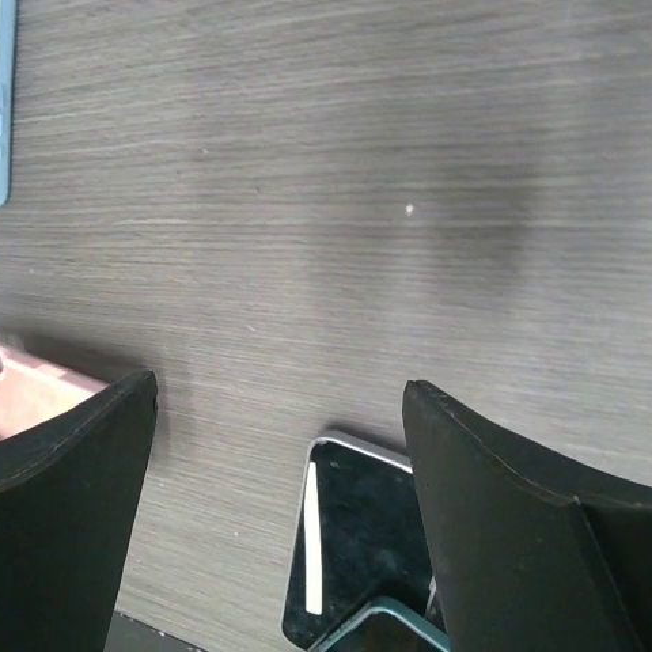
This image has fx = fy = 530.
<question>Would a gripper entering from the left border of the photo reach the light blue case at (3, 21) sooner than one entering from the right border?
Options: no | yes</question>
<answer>yes</answer>
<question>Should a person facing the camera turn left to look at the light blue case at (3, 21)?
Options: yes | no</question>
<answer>no</answer>
